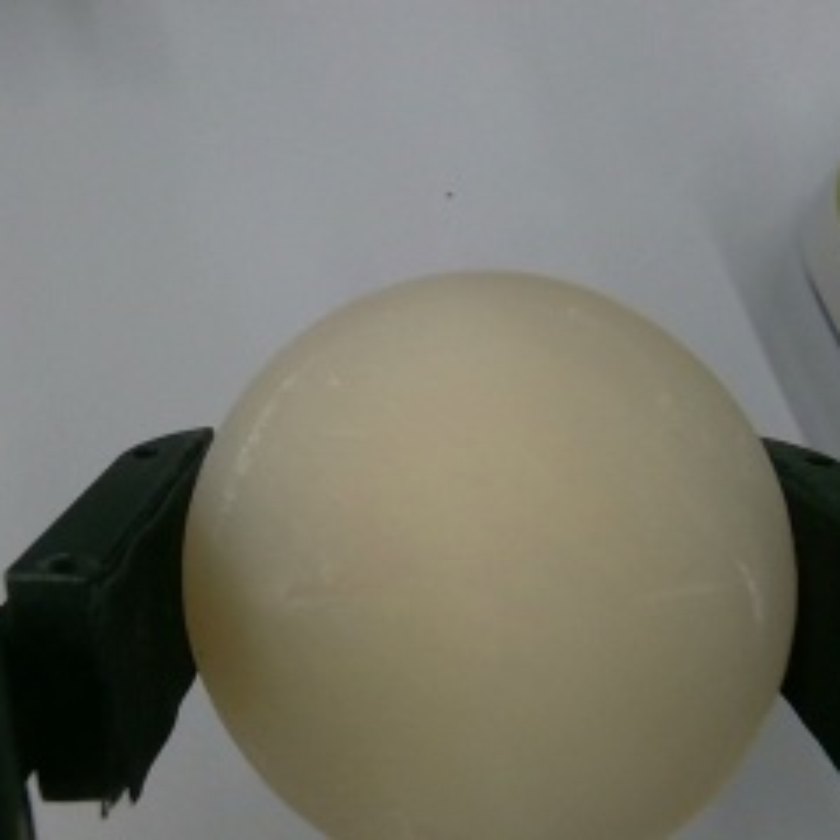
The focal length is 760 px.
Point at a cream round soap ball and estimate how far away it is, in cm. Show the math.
Location: (491, 575)
Opposite edges: (187, 556), (789, 556)
Span in the image = 789 - 187 = 602 px
True span ≈ 6.1 cm
Depth = focal length * true span / span in the image = 760 * 6.1 / 602 = 7.7 cm
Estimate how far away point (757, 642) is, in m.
0.076
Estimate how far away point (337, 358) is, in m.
0.075
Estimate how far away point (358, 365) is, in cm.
7.4
